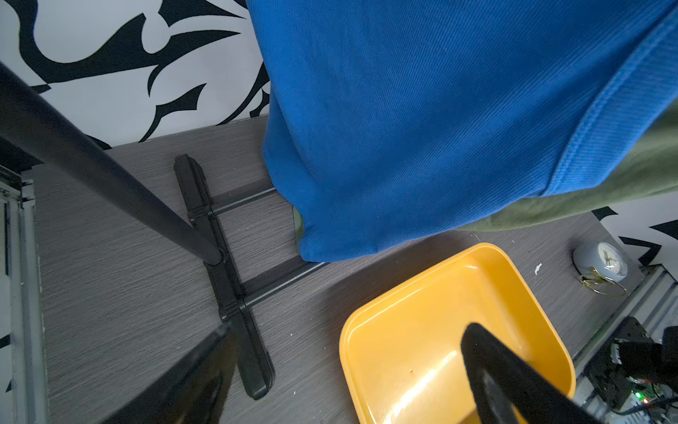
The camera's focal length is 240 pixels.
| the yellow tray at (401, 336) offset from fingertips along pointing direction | 204 mm |
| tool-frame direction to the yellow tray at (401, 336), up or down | Down |
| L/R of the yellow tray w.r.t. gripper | Right |
